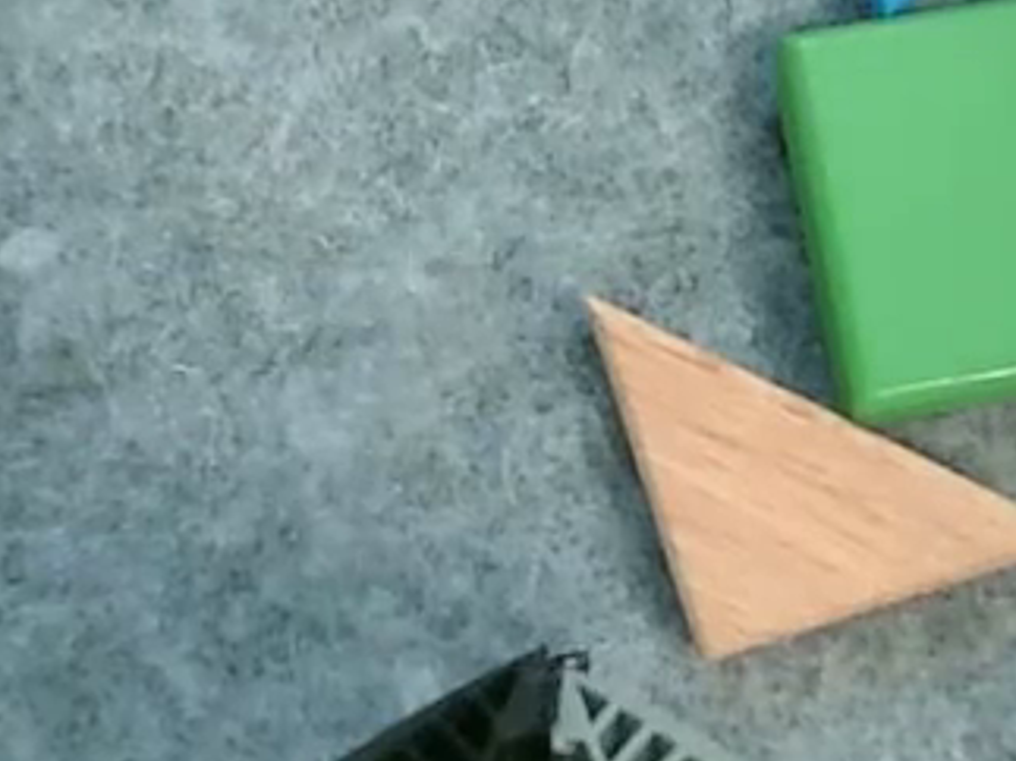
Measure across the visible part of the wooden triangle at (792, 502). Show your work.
Real size: about 2.4 cm
Edge pixels: (717, 657), (836, 414)
Size in pixels = sqrt((836 - 717)^2 + (657 - 414)^2) = 271 px
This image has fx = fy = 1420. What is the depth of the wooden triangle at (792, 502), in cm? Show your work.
Distance from the camera = focal length * real size / size in pixels = 1420 * 2.4 / 271 = 12.6 cm
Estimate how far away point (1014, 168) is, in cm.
12.7
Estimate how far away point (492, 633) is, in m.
0.135
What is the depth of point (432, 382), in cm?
13.7
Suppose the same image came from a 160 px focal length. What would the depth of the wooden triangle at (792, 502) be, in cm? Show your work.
Distance from the camera = focal length * real size / size in pixels = 160 * 2.4 / 271 = 1.4 cm
